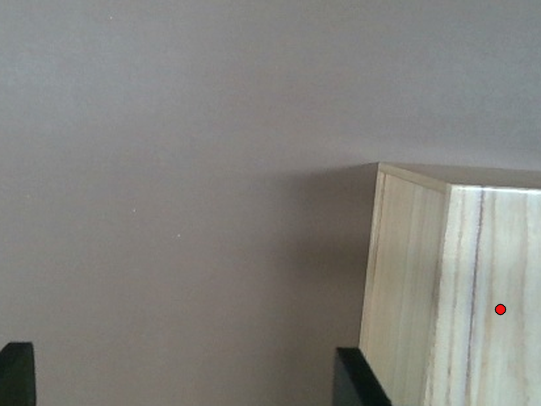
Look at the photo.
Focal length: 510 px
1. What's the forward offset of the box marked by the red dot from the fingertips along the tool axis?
28.3cm.
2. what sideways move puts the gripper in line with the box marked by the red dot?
26.4cm right.
